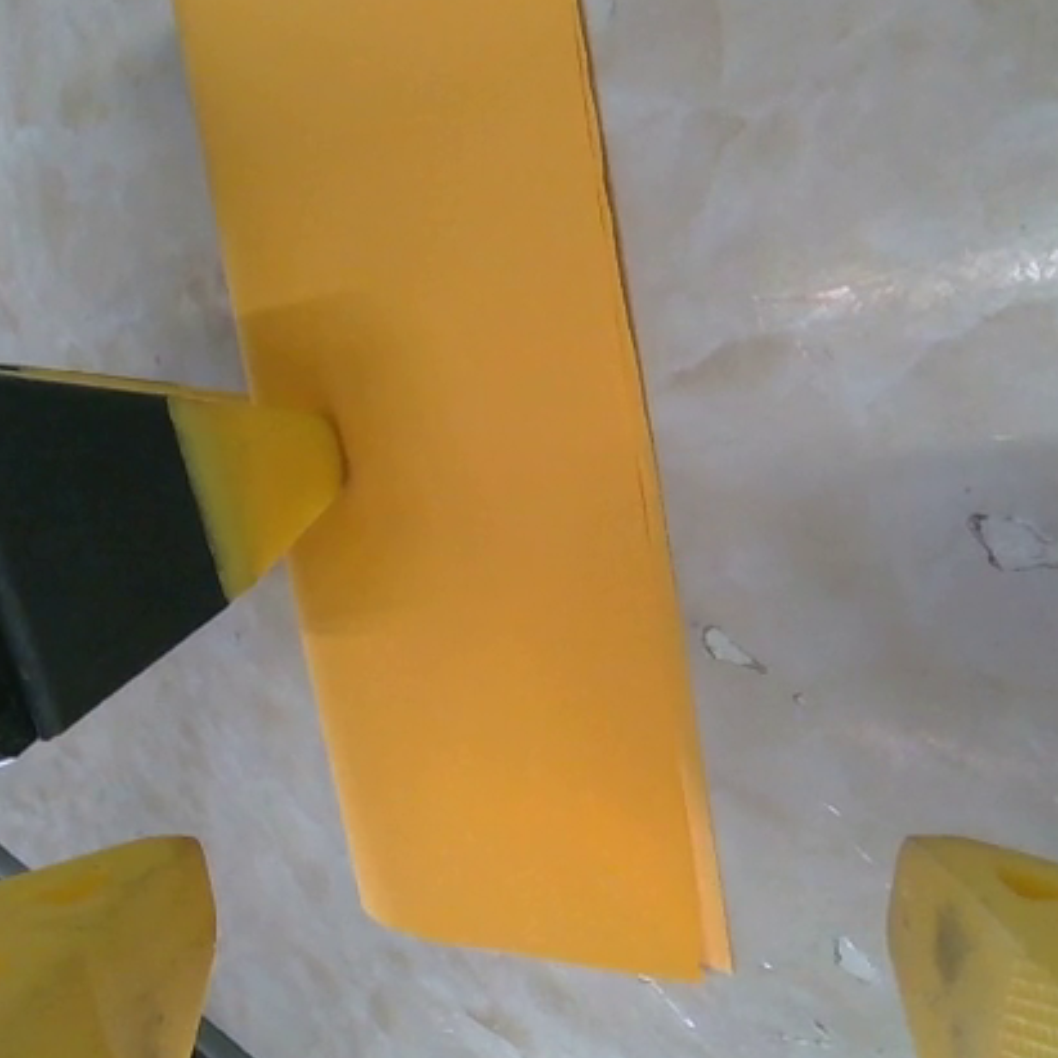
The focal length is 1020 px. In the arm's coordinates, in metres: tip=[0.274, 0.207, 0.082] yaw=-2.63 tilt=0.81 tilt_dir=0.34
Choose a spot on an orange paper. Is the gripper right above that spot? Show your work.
Orange paper: at (382, 50)
Spot straight below the gripper: (921, 641)
Offset right in the image ~ -0.112 m
Offset up in the image ~ 0.083 m
Image right, in the arm's axes = (cos(yaw), sin(yaw)) = (cos(-2.63), sin(-2.63)) = (-0.872, -0.490)
Image up, in the arm's axes = (-sin(yaw), cos(yaw)) = (0.490, -0.872)
Move = offset right * image right + offset up * image up = -0.112 * (-0.872, -0.490) + 0.083 * (0.490, -0.872) = (0.138, -0.017) m
New position = tip + move = (0.274, 0.207) + (0.138, -0.017) = (0.412, 0.190) m
Distance to move = sqrt(0.138**2 + (-0.017)**2) = 0.139 m
Lined up (within 0.02 m)? 0.139 >= 0.02, so no
